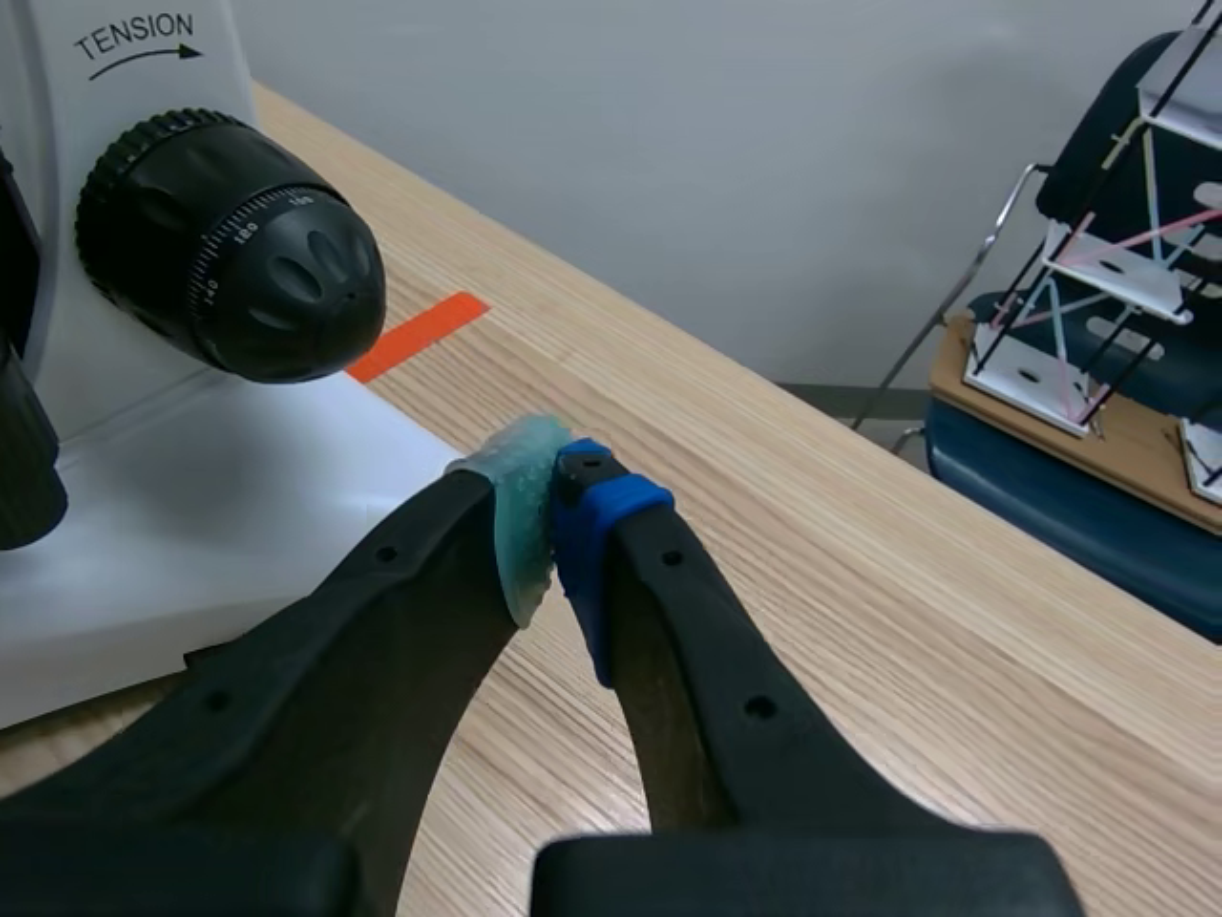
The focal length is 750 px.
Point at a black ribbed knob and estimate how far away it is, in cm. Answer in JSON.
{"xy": [214, 237], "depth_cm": 15.8}
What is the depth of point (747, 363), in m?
1.356
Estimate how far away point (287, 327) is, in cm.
16.2
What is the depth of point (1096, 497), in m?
0.902
